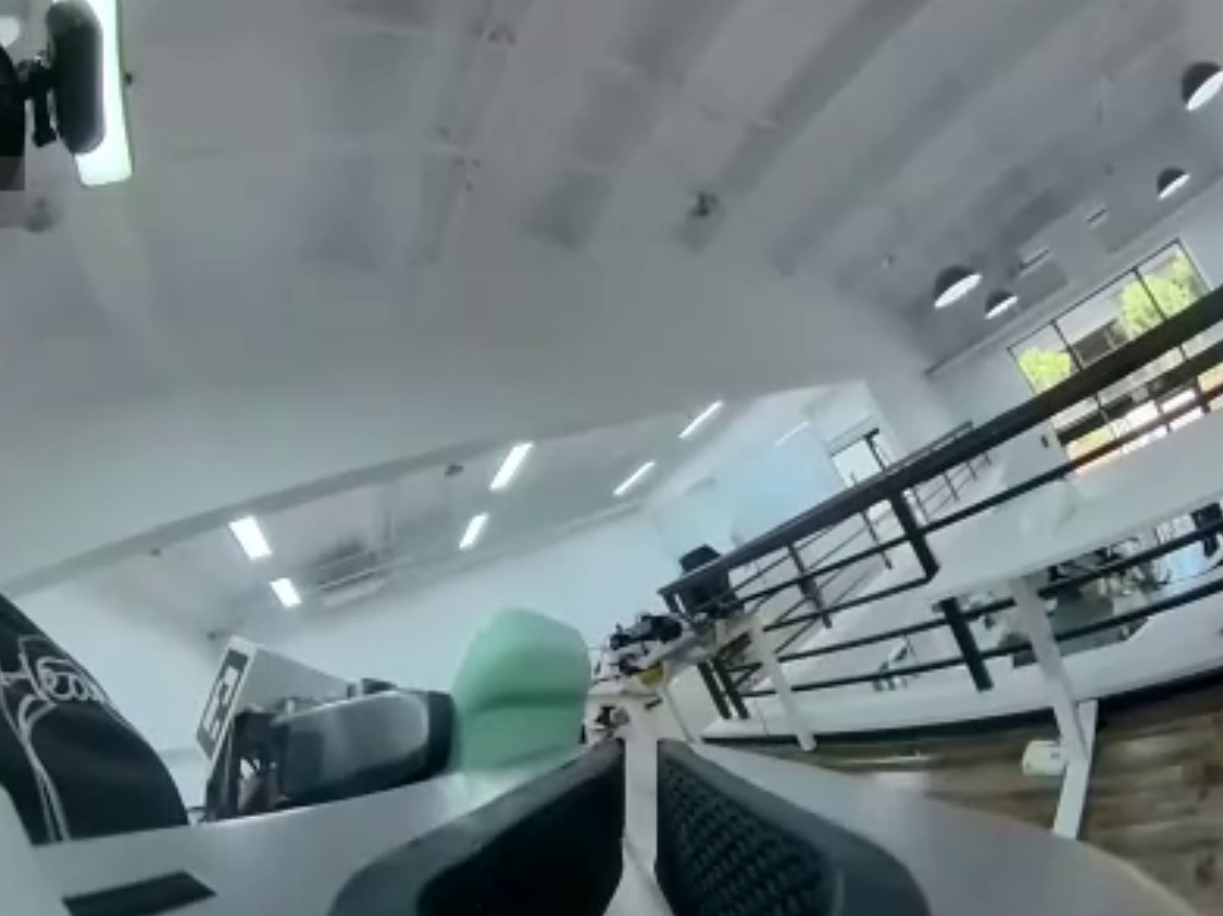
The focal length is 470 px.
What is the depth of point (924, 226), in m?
5.248
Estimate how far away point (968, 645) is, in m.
1.622
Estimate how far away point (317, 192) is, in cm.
198.4
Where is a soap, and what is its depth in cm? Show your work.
Pixel: (520, 676)
Endpoints: (451, 690), (586, 690)
Apparent size = 586 - 451 = 135 px
Actual size ≈ 4.4 cm
Distance = focal length · actual size / apparent size = 470 · 4.4 / 135 = 15.3 cm
